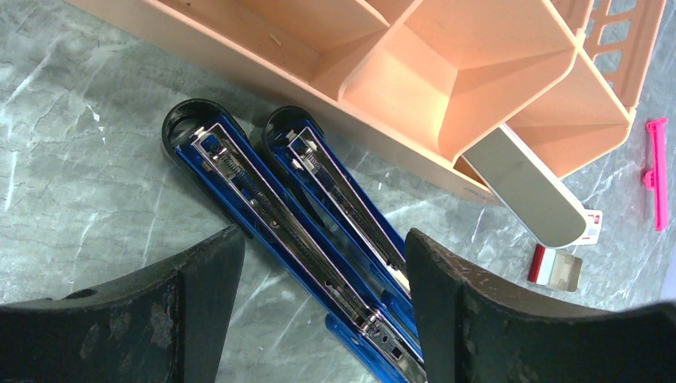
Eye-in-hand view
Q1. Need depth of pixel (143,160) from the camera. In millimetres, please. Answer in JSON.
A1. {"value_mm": 141}

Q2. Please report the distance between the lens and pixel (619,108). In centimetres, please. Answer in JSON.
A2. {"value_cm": 18.3}

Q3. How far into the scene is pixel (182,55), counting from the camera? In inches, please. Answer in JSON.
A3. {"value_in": 5.5}

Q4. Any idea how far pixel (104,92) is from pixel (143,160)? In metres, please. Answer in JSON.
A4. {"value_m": 0.029}

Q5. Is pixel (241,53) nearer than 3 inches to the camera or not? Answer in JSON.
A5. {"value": false}

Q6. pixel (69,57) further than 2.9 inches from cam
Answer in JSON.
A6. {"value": true}

